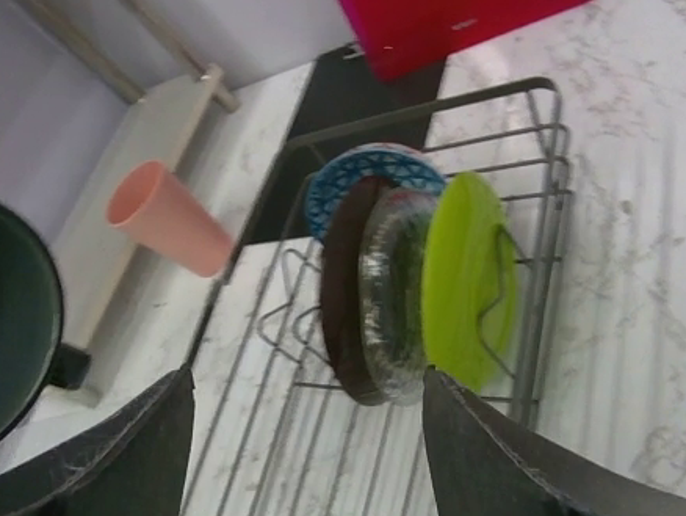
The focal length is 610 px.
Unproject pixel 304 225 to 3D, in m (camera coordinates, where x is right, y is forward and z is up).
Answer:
(-0.041, 0.658, 0.034)

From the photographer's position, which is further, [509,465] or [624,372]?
[624,372]

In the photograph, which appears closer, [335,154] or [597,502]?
[597,502]

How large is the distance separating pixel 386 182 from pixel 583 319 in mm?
166

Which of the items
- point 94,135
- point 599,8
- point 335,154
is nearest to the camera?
point 599,8

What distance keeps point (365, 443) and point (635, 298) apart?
0.717 ft

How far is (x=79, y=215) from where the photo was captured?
86.1 cm

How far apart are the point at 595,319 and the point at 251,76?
2.141 feet

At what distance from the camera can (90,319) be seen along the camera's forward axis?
691 millimetres

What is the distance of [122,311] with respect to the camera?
2.541 feet

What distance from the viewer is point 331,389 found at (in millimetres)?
516

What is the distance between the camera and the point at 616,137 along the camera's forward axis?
49.9 centimetres

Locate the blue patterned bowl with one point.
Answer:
[326,196]

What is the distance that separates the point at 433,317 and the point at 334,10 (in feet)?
1.849

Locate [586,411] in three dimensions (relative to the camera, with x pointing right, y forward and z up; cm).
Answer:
(15.6, 39.2, -9.9)

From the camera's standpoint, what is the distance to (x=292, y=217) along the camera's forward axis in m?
0.657

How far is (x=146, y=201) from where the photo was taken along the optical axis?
607 millimetres

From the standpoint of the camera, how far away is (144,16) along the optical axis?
786 mm
